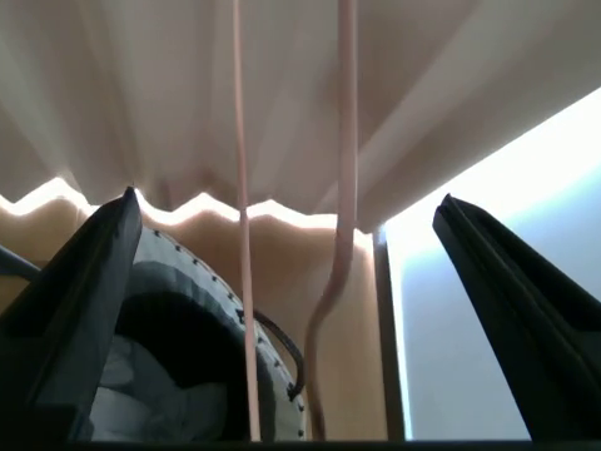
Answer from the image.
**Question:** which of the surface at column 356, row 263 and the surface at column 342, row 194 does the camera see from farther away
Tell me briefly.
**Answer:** Farther: the surface at column 356, row 263

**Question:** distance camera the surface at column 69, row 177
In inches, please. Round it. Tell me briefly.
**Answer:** Roughly 33 inches.

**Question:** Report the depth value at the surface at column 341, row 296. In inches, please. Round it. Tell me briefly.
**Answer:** Close to 46 inches.

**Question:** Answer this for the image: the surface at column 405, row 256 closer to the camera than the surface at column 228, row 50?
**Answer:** nope

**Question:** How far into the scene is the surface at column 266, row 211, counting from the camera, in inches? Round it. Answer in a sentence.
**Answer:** It's 45 inches away.

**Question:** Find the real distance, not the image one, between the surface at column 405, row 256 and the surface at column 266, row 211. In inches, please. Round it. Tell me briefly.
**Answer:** 15 inches

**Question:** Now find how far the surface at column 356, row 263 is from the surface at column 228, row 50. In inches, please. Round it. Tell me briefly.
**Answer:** ~32 inches

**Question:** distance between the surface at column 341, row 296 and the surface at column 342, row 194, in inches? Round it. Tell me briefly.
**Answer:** Approximately 13 inches.

